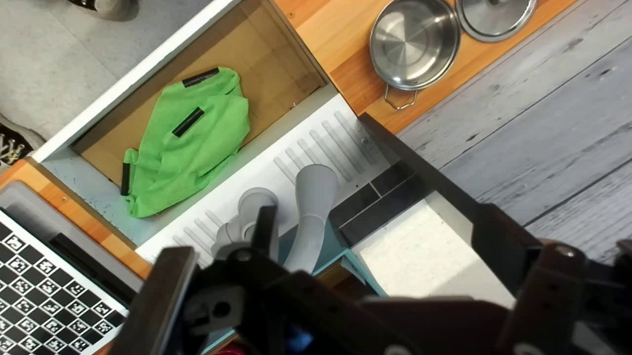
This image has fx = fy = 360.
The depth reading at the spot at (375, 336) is 0.073 meters.
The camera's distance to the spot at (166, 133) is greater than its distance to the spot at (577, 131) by 0.212 meters.
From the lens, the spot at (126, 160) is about 0.491 meters away.
